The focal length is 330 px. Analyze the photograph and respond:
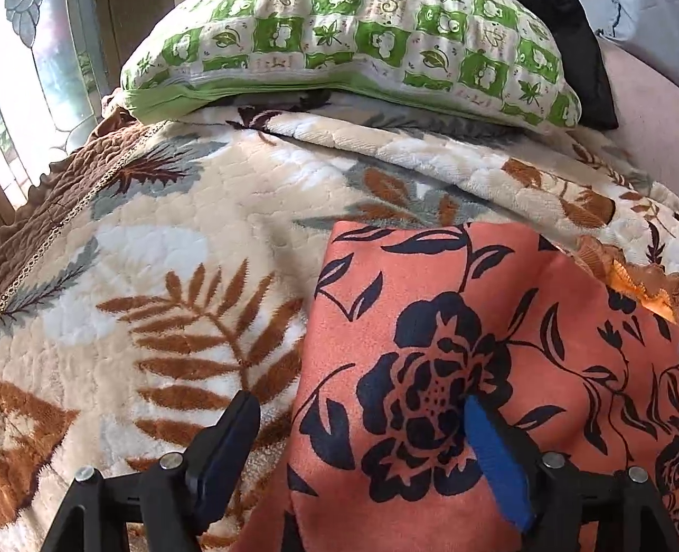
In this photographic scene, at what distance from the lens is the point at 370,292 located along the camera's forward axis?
0.132m

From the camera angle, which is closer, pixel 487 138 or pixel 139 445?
pixel 139 445

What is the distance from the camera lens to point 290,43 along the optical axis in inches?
9.28

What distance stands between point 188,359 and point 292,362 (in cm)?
5.2

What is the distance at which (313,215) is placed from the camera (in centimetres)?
20.6

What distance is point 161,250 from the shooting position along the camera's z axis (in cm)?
19.3

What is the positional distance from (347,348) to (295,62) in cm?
26.3

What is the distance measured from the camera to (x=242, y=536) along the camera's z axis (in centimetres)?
7.2

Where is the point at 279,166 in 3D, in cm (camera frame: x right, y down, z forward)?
(-4.8, -8.7, 24.4)

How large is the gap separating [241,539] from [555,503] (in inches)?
3.51

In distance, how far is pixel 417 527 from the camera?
72mm

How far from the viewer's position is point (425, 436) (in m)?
0.092

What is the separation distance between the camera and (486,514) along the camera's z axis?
0.072 metres

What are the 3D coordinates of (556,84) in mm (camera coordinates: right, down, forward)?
(196, -187, 213)

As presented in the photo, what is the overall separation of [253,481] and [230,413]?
4.0cm

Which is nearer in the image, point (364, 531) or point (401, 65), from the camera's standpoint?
point (364, 531)

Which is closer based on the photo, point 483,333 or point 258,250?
point 483,333

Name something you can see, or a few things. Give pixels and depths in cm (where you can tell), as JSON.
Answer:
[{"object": "dark cloth", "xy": [566, 16]}, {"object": "checked pillow", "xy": [350, 36], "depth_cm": 22.7}, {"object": "window", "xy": [17, 78]}, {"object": "leaf-patterned blanket", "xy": [191, 242], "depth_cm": 19.5}, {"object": "orange floral garment", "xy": [466, 369], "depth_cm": 10.6}]
